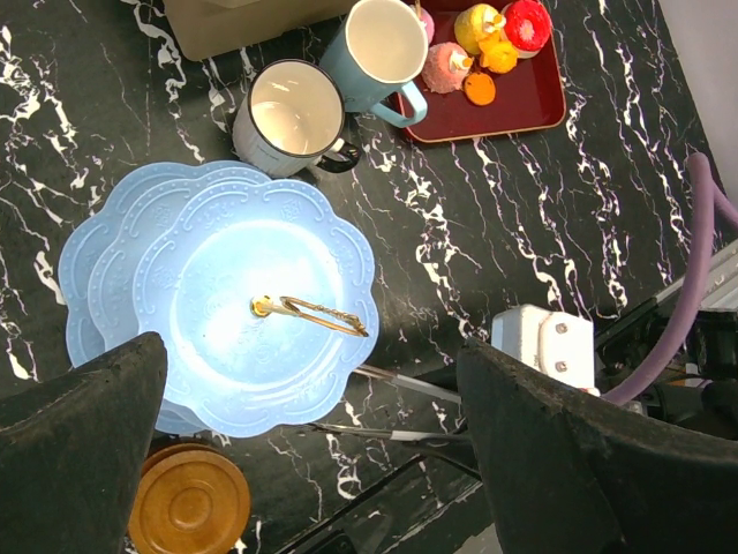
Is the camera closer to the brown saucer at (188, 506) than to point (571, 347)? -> no
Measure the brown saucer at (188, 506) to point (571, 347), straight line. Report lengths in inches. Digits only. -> 14.5
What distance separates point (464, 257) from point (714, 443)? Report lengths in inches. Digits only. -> 21.6
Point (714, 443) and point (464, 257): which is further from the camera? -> point (464, 257)
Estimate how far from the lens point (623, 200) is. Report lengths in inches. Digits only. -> 28.8
